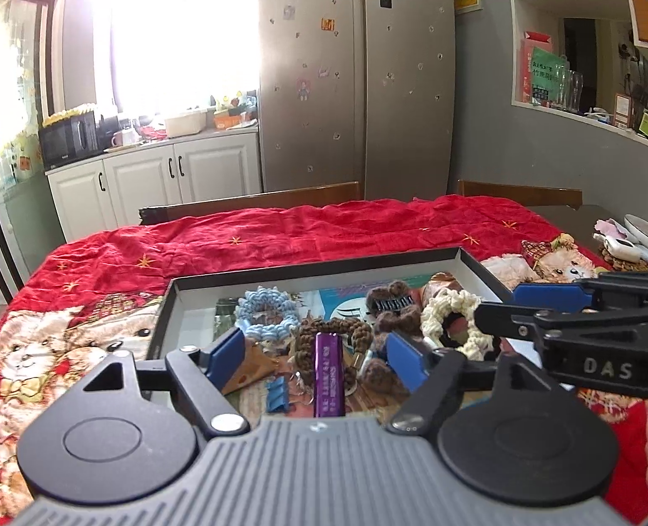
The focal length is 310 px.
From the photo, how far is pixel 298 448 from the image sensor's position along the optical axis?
51 mm

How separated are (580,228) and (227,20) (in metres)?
2.144

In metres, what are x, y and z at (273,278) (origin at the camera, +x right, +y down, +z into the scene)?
(-0.051, 0.016, 0.310)

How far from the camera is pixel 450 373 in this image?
0.086 meters

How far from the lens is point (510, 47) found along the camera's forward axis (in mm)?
884

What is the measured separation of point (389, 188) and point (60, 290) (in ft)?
4.421

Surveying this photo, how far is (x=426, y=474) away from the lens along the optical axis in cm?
4.4

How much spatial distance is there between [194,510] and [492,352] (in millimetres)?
247

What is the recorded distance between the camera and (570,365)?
90mm

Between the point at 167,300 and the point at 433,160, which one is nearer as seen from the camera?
the point at 167,300

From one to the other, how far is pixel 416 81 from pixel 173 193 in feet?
4.544

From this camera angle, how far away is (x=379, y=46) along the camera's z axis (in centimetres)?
107.7

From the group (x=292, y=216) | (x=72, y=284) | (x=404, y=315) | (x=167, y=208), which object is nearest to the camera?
(x=404, y=315)

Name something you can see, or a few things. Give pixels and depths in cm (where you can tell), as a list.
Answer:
- shallow black box (323, 267): 31.8 cm
- plate (641, 229)
- brown braided scrunchie (335, 330)
- light blue scrunchie (267, 317): 27.3 cm
- purple tube (329, 375): 20.6 cm
- cream scrunchie (450, 315): 25.6 cm

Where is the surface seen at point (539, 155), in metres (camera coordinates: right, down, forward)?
(0.846, -0.418, 0.943)

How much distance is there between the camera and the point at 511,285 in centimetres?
33.4

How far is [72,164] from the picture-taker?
128.2cm

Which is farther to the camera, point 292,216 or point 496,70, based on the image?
point 496,70
